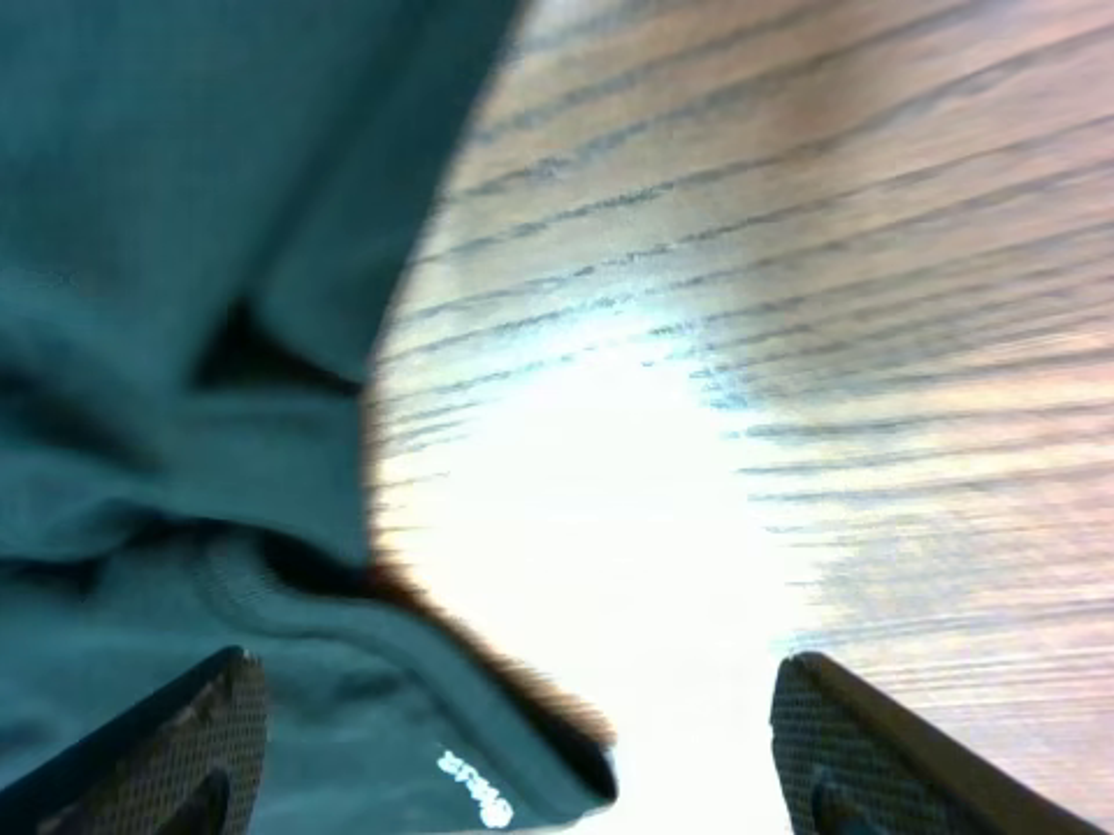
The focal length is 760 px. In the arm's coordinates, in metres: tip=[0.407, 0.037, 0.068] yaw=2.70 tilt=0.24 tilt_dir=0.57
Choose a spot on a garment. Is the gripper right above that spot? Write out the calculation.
Garment: at (110, 184)
Spot straight below the gripper: (566, 377)
Gap right in the picture ~ -0.087 m
Gap up in the picture ~ 0.036 m
Picture right, in the arm's axes = (cos(yaw), sin(yaw)) = (cos(2.70), sin(2.70)) = (-0.904, 0.427)
Picture up, in the arm's axes = (-sin(yaw), cos(yaw)) = (-0.427, -0.904)
Move = gap right * picture right + gap up * picture up = -0.087 * (-0.904, 0.427) + 0.036 * (-0.427, -0.904) = (0.063, -0.070) m
New position = tip + move = (0.407, 0.037) + (0.063, -0.070) = (0.470, -0.033) m
Length of the move = sqrt(0.063**2 + (-0.070)**2) = 0.094 m
Lined up (within 0.02 m)? 0.094 >= 0.02, so no
